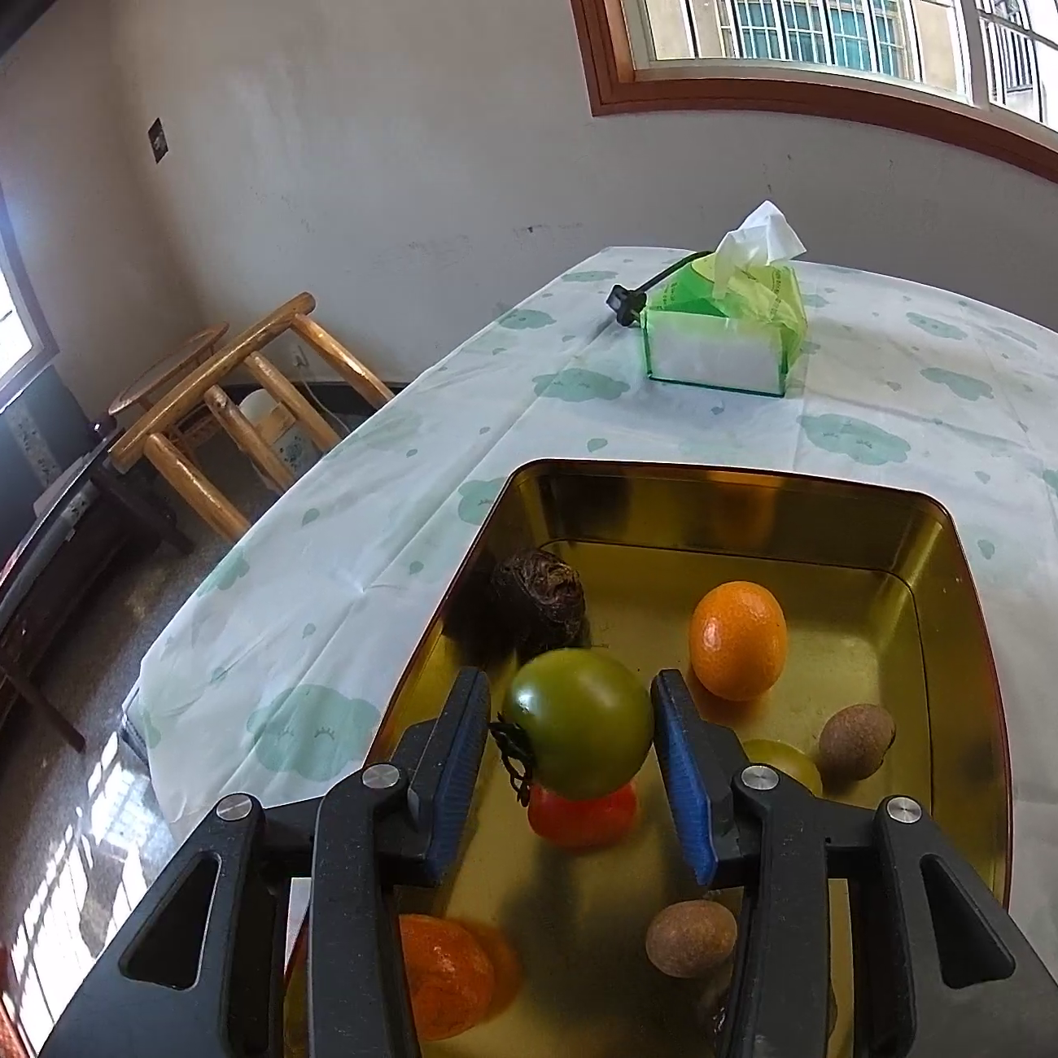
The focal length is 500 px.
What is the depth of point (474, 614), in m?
0.17
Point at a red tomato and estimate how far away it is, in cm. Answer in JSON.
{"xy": [571, 824], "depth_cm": 12.9}
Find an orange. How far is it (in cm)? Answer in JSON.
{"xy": [738, 626], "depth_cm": 15.4}
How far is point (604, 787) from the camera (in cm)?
9.9
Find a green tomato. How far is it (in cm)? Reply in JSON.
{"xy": [585, 714], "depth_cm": 9.6}
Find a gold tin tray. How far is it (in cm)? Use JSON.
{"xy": [865, 567], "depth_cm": 19.1}
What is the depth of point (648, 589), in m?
0.21
